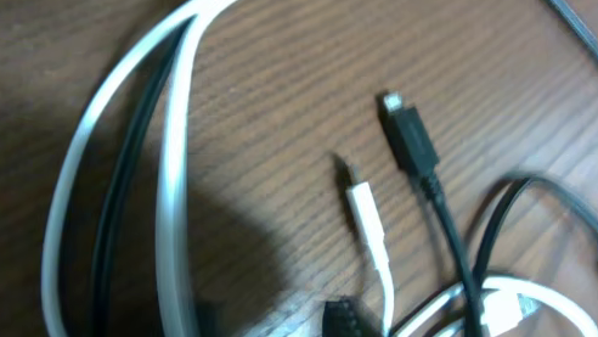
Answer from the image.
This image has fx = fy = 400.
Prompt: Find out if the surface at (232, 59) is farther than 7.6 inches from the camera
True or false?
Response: False

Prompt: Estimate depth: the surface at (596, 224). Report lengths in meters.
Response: Roughly 0.182 meters.

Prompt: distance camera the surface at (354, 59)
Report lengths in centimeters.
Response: The camera is 12.9 centimeters from the surface at (354, 59).

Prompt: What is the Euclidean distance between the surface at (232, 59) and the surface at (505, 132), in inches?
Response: Approximately 4.4 inches.

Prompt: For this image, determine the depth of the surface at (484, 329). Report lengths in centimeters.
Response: The surface at (484, 329) sits about 14.4 centimeters away.

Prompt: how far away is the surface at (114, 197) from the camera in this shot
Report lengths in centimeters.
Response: Maybe 9.0 centimeters.

